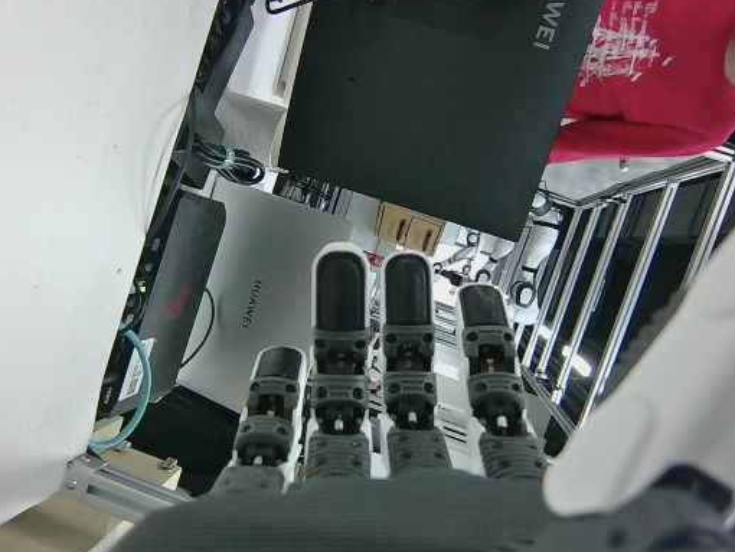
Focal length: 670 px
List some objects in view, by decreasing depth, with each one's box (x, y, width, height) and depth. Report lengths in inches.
1. black cable bundle: [192, 135, 73, 51], 30.2 in
2. teal cable: [88, 330, 63, 121], 27.6 in

